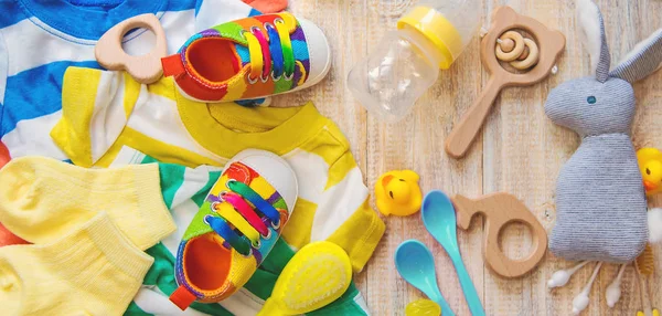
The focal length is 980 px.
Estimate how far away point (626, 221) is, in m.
0.694
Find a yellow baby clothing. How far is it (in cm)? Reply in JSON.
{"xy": [216, 140], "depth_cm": 72.4}
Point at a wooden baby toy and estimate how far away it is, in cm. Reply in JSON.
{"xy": [501, 77], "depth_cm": 72.2}
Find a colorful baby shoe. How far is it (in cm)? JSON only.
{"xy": [249, 59], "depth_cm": 69.0}
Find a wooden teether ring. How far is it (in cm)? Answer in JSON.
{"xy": [498, 222], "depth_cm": 72.4}
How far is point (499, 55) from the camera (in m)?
0.720
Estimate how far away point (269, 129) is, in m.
0.730
